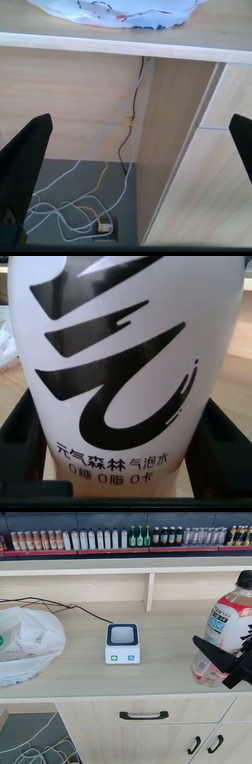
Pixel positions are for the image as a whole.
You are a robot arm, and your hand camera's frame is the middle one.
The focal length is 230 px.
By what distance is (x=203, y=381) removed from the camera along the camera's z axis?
7.0 cm

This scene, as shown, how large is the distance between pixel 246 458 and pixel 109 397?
50mm

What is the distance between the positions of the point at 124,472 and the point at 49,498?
0.030m

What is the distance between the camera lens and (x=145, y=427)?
0.230 feet

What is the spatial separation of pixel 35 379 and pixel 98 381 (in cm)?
2.2

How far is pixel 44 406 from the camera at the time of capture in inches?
2.85

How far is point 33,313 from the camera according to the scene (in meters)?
0.055

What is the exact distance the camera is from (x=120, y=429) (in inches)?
2.71

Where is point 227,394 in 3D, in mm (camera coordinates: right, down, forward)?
(174, 21, 425)

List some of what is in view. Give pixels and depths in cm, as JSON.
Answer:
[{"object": "bottle", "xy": [125, 347], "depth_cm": 5.6}]

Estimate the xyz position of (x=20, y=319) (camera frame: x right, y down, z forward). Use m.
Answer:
(-0.029, -0.017, 0.059)

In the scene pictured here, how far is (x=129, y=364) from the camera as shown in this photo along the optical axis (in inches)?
2.29

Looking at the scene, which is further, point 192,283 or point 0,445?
point 0,445

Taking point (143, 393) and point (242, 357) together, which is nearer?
point (143, 393)

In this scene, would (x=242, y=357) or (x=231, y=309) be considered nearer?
(x=231, y=309)

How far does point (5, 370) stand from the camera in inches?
18.10

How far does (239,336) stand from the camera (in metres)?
0.536
